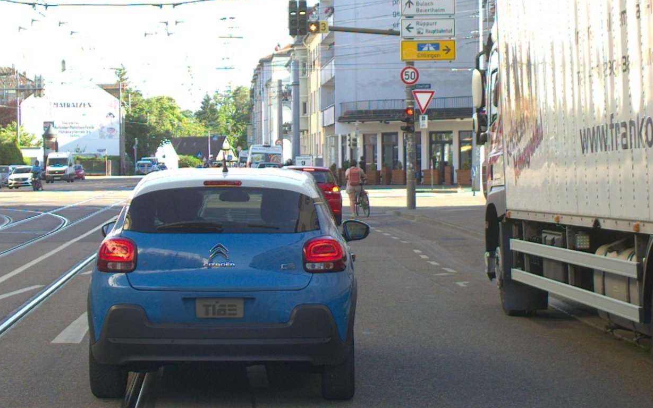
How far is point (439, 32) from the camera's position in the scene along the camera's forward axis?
56216 millimetres

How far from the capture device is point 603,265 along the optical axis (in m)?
13.3

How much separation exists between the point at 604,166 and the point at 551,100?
2174mm

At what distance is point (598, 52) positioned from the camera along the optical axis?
13032 millimetres

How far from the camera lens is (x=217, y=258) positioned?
1084cm

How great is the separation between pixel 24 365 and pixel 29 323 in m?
3.67

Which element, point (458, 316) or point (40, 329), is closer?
point (40, 329)

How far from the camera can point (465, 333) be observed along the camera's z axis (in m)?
16.8

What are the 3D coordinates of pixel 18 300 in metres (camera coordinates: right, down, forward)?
(-3.39, 1.06, 19.95)

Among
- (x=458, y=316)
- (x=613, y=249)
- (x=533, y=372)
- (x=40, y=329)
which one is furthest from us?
(x=458, y=316)

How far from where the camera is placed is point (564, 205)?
14.9 metres

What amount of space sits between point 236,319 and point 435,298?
10.2 metres

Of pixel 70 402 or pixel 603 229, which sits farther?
pixel 603 229

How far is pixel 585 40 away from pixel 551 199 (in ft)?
7.22

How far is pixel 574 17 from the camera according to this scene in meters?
14.1

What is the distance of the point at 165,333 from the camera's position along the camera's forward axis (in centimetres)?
1083

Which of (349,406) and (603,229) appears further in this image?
(603,229)

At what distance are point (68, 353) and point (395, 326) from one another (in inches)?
144

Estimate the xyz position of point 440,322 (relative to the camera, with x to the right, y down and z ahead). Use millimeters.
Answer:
(1112, 1153, 17860)

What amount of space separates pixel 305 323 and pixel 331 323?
0.51ft

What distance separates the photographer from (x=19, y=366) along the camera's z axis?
45.0ft

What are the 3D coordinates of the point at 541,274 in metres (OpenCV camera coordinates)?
(1.96, 0.64, 16.66)

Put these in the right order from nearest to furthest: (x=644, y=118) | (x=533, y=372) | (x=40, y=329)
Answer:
1. (x=644, y=118)
2. (x=533, y=372)
3. (x=40, y=329)
